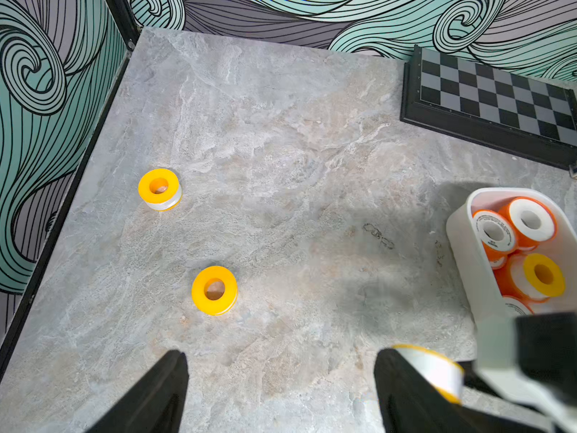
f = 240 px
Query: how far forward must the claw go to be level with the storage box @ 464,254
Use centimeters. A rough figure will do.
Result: about 24 centimeters
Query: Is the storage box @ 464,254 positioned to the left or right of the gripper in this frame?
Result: right
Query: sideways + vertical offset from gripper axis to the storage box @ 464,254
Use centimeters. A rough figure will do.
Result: right 28 centimeters / down 12 centimeters
